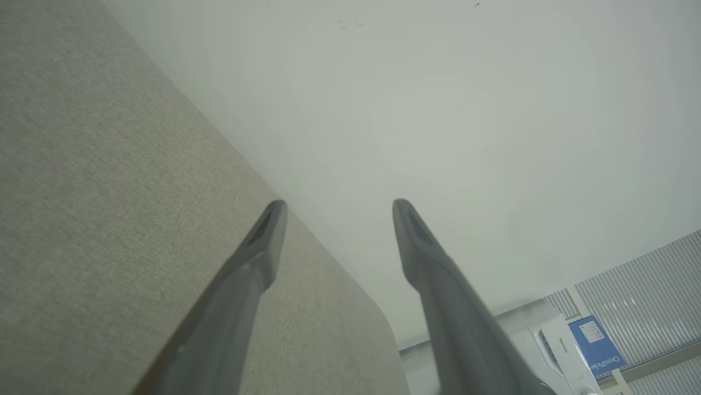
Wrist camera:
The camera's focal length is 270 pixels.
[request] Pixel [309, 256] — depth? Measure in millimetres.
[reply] 461mm.
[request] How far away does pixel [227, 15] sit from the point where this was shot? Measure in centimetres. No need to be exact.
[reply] 47cm.
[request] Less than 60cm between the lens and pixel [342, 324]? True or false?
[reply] True.
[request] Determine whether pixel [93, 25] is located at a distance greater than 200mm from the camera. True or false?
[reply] True.
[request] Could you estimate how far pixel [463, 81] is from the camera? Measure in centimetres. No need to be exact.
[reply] 59cm.
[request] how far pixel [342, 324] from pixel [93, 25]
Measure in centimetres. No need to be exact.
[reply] 51cm.
